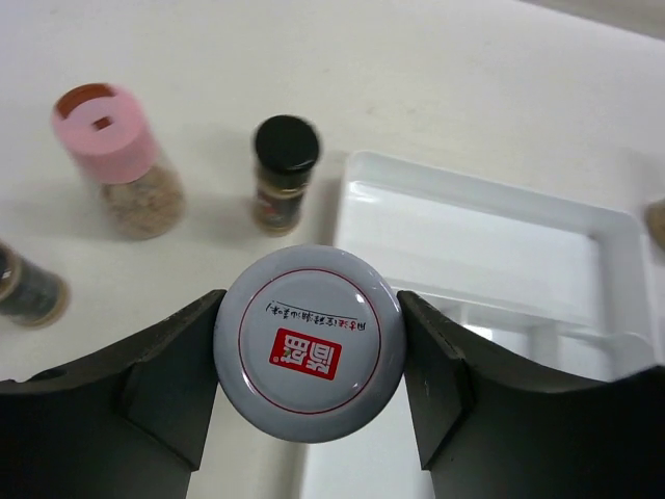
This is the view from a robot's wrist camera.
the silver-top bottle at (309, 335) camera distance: 123 mm.
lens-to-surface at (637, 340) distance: 323 mm.
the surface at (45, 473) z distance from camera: 58 mm.
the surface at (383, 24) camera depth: 428 mm.
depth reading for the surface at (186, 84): 359 mm.
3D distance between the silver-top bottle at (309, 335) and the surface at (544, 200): 306 mm.
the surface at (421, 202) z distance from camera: 362 mm.
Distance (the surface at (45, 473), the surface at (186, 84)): 363 mm.
